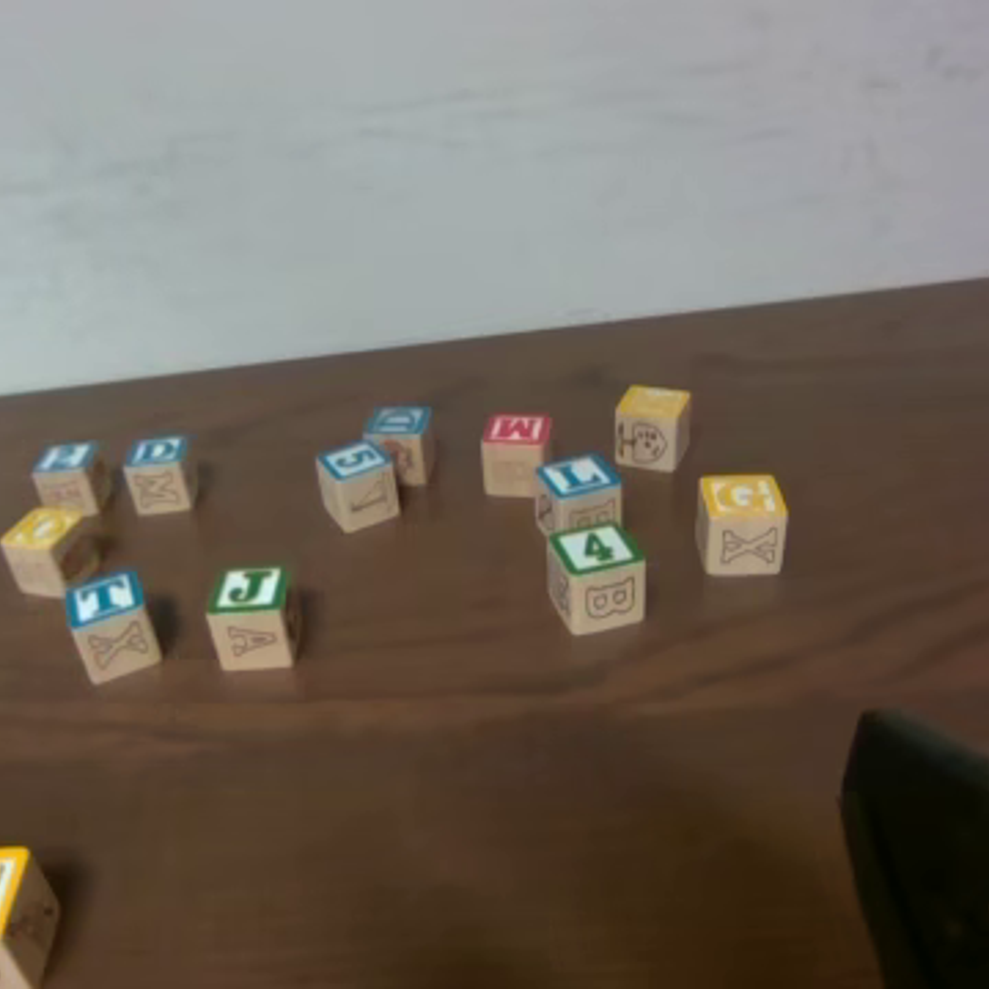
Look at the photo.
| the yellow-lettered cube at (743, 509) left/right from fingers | right 150mm |
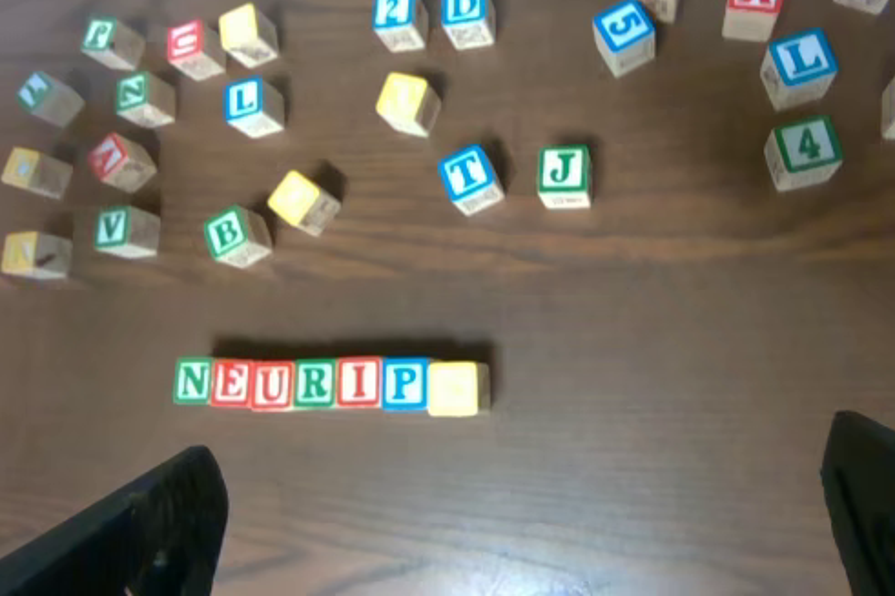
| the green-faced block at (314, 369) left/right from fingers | left 121mm |
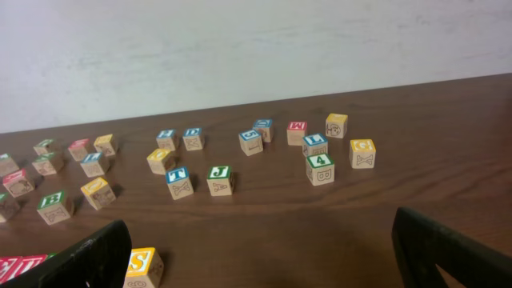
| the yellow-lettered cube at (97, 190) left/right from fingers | left 220mm |
